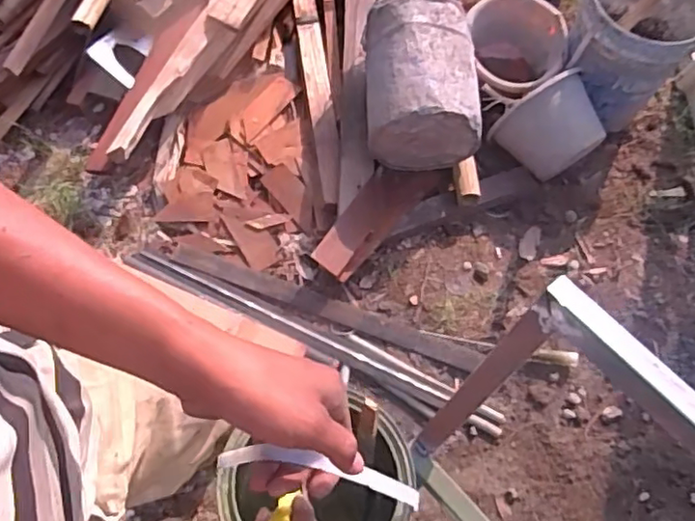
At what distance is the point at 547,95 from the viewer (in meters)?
1.490

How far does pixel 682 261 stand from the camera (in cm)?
156.6

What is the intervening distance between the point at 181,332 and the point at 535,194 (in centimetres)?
140.5

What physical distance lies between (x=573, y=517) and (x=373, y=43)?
45.00 inches

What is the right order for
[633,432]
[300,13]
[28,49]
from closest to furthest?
[633,432]
[28,49]
[300,13]

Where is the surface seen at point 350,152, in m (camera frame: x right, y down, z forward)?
(0.008, -0.272, 1.526)

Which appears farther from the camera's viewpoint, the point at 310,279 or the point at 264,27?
the point at 264,27

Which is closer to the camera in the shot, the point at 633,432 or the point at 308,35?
the point at 633,432

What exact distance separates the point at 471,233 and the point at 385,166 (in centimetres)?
28.0

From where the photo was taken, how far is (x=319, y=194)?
1.529m

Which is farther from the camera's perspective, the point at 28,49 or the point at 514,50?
the point at 514,50

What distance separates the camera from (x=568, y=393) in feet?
4.543

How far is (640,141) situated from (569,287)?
4.288ft

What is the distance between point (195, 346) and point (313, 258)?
1101 mm

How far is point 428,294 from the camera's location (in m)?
1.474

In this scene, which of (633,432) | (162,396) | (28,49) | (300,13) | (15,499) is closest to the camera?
(15,499)

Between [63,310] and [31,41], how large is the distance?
151.3 cm

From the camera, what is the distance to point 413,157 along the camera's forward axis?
4.920ft

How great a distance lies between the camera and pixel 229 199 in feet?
5.021

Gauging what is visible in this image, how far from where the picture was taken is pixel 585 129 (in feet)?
4.871

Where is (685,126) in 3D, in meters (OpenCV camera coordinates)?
(0.963, -0.381, 1.741)

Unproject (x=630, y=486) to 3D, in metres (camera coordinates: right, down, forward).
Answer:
(0.603, 0.481, 1.309)

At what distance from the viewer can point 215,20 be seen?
5.203 feet
